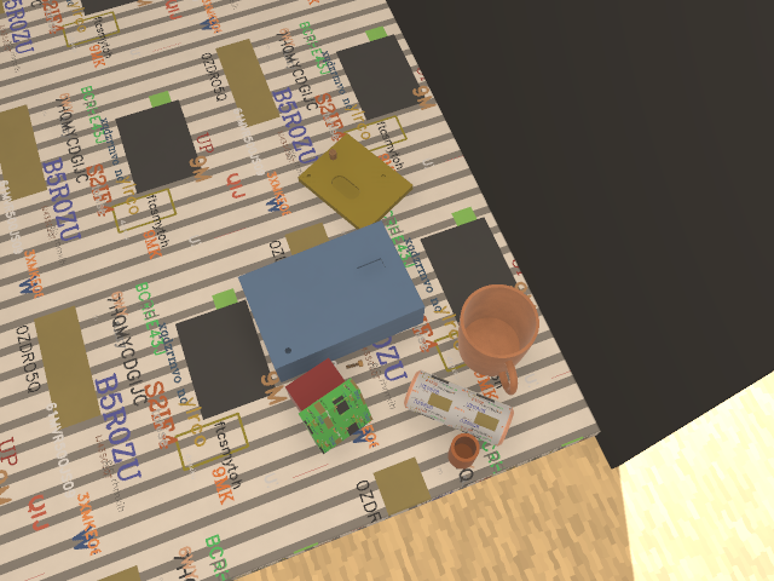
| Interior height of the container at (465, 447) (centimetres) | 4cm |
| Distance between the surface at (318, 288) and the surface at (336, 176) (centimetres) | 21cm |
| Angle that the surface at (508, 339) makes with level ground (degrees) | 0° |
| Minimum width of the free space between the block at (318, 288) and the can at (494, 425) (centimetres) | 7cm |
